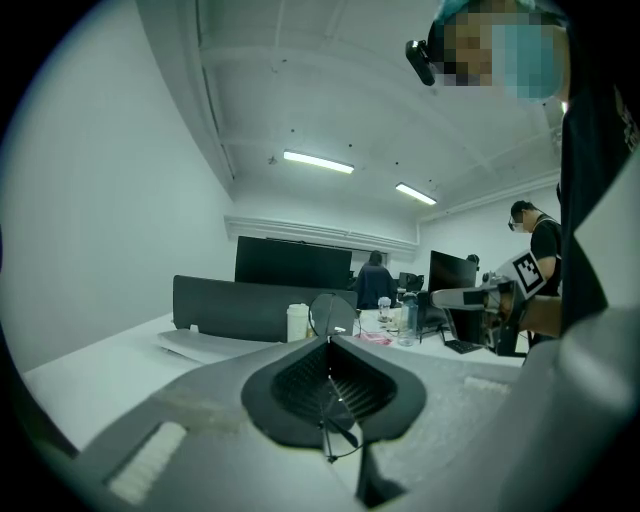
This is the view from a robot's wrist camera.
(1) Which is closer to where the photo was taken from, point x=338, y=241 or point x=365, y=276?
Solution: Point x=365, y=276.
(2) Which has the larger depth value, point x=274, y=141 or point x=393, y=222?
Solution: Point x=393, y=222.
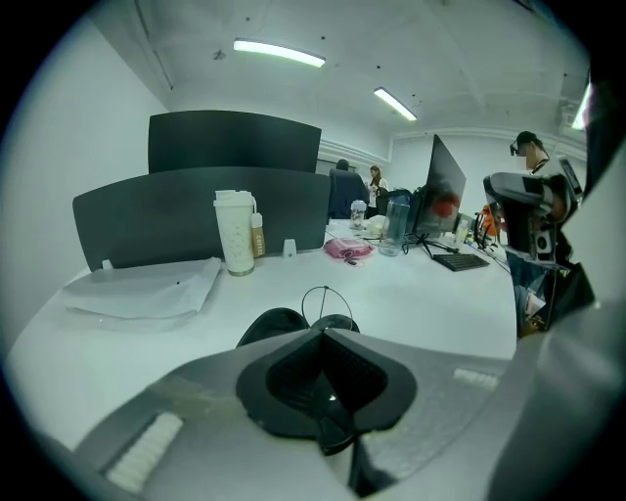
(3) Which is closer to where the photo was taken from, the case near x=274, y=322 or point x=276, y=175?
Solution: The case near x=274, y=322.
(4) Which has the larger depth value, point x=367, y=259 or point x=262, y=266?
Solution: Point x=367, y=259.
